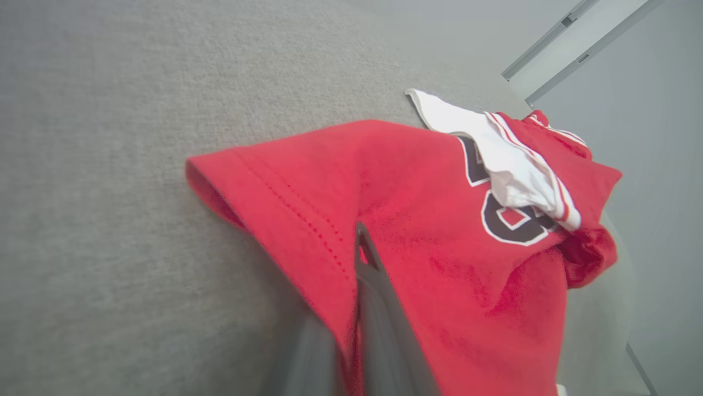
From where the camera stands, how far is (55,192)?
0.075m

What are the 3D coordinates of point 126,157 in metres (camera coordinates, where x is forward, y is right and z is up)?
(0.090, -0.078, 0.018)

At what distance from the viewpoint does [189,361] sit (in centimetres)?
7.6

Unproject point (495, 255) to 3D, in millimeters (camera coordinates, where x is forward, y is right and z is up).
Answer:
(143, 77, -25)

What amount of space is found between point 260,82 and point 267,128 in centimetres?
3.2

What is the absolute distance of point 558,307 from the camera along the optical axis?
0.481ft

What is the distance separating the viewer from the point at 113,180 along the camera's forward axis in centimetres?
8.5

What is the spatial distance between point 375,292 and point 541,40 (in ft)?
3.872

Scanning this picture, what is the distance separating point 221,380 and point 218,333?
0.014m

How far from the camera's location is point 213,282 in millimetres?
87

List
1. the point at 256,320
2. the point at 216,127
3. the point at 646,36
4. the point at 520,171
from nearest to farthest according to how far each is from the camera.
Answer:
1. the point at 256,320
2. the point at 216,127
3. the point at 520,171
4. the point at 646,36

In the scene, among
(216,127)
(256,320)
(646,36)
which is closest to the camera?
(256,320)

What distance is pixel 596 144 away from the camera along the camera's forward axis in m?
0.855

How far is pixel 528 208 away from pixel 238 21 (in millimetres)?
215

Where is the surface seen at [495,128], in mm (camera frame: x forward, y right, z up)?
(245, 131, 74)

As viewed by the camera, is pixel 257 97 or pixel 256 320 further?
pixel 257 97

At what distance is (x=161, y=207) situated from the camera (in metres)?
0.089

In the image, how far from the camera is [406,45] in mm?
283

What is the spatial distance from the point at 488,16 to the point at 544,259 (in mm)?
836

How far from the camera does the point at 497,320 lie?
0.436 feet

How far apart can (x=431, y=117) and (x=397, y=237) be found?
12.0 centimetres

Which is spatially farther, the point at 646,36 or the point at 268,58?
the point at 646,36

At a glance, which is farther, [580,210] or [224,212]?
[580,210]
